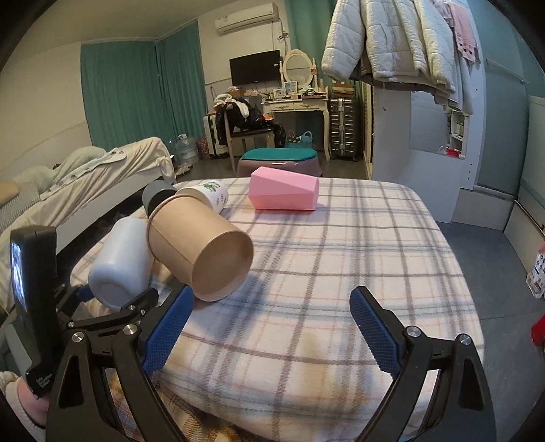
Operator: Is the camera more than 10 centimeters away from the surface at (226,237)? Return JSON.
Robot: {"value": true}
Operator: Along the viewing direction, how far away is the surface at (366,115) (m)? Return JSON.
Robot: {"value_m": 1.726}
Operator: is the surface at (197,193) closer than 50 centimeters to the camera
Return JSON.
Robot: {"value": true}
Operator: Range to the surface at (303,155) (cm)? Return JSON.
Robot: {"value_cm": 75.5}
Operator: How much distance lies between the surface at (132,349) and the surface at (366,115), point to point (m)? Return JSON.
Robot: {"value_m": 2.273}
